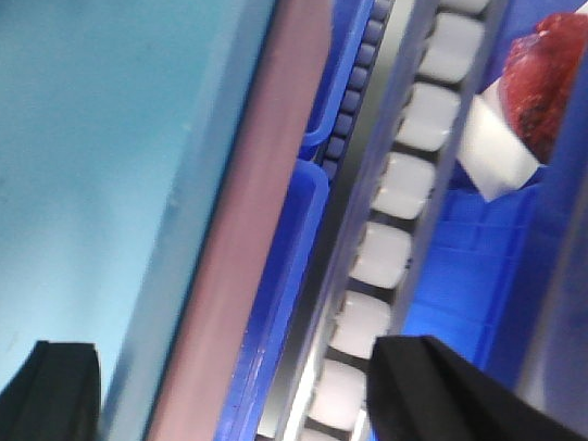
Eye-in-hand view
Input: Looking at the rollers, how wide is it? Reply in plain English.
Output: Close to 2.5 centimeters.
